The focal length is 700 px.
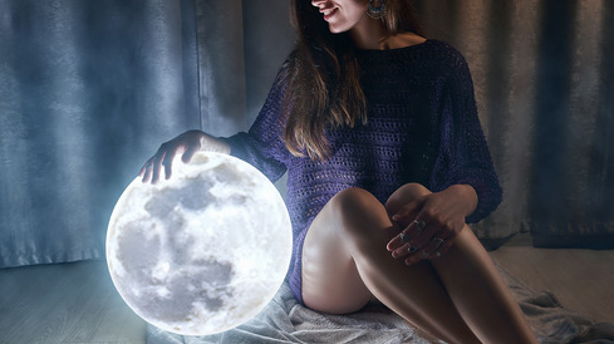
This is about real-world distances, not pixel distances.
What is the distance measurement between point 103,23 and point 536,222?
1666 millimetres

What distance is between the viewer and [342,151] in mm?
1860

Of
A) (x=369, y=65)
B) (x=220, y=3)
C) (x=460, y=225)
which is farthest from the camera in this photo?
(x=220, y=3)

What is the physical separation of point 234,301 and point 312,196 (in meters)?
0.43

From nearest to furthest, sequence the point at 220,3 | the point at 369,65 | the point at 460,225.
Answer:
1. the point at 460,225
2. the point at 369,65
3. the point at 220,3

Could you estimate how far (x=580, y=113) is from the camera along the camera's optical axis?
2.44 m

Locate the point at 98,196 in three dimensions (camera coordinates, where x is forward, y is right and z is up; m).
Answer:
(2.42, -0.71, -0.08)

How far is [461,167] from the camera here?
1718 millimetres

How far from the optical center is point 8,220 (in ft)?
7.92

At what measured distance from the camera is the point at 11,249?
2438 mm

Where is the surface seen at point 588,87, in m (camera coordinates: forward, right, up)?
(2.42, 0.99, 0.30)

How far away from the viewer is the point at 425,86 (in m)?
1.80

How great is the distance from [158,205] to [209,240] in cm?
13

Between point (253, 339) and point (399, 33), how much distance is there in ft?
2.90

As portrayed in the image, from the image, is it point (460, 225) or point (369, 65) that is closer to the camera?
point (460, 225)

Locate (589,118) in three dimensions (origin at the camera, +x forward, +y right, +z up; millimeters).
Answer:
(2454, 1002, 189)

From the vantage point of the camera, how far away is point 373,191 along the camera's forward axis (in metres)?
1.86

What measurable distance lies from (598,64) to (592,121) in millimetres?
199

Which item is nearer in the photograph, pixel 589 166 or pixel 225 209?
pixel 225 209

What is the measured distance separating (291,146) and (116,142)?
78 centimetres

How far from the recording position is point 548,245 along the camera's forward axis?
257 centimetres

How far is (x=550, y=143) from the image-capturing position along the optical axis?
250cm

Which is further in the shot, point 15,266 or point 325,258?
point 15,266
